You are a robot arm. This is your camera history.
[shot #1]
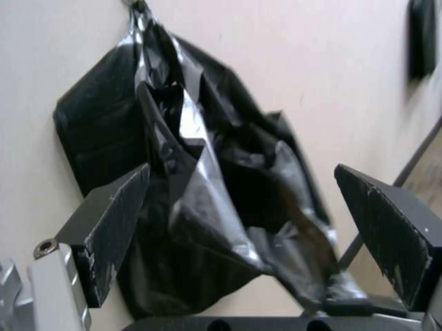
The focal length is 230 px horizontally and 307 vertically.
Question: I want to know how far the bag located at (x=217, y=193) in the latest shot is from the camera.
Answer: Roughly 20.4 cm

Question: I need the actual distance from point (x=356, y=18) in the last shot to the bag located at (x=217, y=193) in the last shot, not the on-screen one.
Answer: Roughly 84.2 cm

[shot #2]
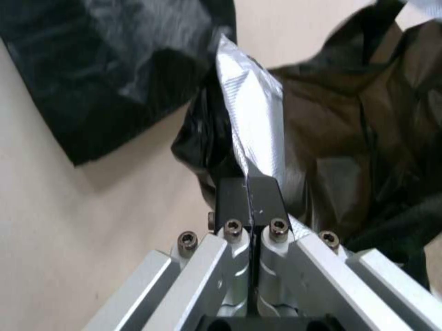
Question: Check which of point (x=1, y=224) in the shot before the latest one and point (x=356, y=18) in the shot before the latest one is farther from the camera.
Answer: Point (x=356, y=18) in the shot before the latest one

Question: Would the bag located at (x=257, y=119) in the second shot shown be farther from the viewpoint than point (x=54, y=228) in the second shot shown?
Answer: Nope

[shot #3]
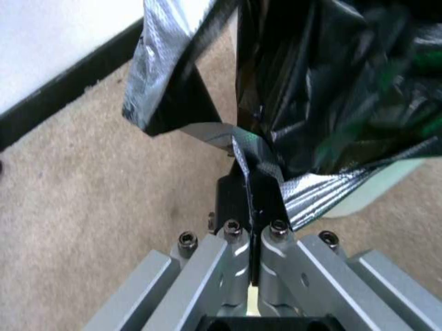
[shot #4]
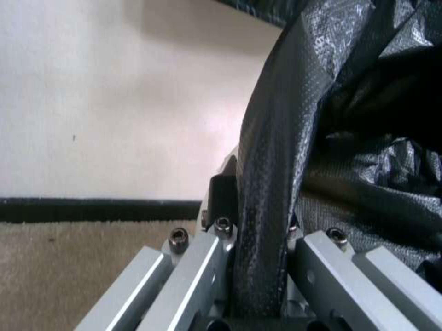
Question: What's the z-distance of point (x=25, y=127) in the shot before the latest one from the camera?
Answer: Roughly 48.6 cm

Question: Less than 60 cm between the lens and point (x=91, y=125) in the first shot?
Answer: Yep

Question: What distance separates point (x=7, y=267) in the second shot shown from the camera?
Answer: Roughly 35.7 cm

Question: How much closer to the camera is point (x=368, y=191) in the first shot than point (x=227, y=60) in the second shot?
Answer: 5.6 cm

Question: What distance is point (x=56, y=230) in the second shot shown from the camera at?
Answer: Roughly 38.0 cm

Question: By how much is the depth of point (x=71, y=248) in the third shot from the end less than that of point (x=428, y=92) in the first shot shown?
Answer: 91.9 cm

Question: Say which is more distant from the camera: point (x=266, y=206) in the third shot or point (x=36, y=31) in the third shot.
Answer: Point (x=36, y=31) in the third shot

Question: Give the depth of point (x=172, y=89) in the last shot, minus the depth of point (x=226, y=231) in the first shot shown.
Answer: 17.7 cm

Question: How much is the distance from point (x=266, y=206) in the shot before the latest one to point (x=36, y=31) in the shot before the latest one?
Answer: Roughly 49.7 cm

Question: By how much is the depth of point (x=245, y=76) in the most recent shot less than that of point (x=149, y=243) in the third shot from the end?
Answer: 9.0 cm

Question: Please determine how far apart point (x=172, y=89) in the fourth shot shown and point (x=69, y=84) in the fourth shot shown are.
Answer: Roughly 14.3 cm

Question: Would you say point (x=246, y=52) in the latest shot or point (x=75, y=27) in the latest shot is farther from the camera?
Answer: Point (x=246, y=52) in the latest shot

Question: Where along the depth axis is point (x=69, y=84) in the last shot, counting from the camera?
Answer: Roughly 31.2 cm

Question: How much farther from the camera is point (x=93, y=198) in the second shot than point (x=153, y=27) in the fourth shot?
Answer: 9.1 cm

